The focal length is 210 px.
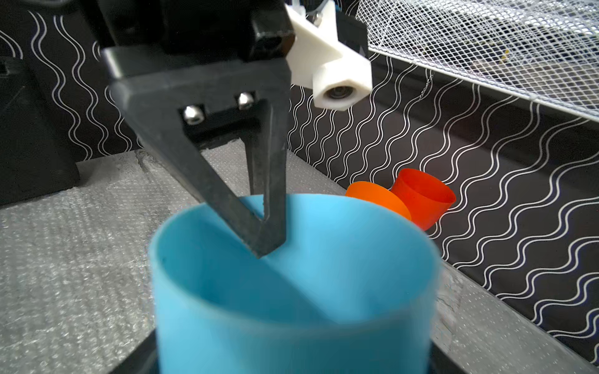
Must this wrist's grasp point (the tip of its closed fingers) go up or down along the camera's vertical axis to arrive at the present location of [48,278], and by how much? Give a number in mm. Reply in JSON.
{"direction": "down", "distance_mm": 66}

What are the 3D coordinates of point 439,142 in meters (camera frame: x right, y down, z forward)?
(0.303, -0.078, 0.428)

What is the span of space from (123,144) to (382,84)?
65.3 cm

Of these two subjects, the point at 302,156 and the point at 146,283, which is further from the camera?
the point at 302,156

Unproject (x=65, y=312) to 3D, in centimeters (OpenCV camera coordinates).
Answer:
(-27.1, 14.5, 25.1)

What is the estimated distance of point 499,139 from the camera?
369mm

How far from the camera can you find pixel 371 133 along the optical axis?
0.52m

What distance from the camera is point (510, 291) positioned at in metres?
0.41

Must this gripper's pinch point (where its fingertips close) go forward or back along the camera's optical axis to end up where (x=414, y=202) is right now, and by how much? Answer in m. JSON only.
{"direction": "forward", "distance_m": 0.213}

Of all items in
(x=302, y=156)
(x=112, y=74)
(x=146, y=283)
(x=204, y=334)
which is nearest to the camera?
(x=204, y=334)

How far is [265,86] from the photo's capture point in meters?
0.09

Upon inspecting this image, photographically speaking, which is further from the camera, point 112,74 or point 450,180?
point 450,180

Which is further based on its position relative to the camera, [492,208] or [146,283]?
[492,208]

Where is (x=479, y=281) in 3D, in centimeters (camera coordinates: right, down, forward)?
(39.6, 19.2, 44.1)

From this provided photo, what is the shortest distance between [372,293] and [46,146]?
49.4 centimetres

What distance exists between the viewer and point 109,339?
24.1 cm

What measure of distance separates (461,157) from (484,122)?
0.07 m

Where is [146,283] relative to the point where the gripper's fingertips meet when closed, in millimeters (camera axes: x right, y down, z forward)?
(-203, 79, 198)

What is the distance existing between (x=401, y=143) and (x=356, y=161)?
117 millimetres

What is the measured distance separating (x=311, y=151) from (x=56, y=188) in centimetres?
55.2

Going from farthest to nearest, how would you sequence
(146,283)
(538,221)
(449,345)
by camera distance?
(538,221), (449,345), (146,283)

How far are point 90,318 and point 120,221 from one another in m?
0.15

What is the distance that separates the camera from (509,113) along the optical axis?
1.156ft

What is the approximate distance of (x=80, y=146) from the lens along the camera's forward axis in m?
0.48

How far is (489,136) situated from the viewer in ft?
1.24

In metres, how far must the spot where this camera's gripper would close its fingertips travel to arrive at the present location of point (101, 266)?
0.34

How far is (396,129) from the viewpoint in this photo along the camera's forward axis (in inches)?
18.69
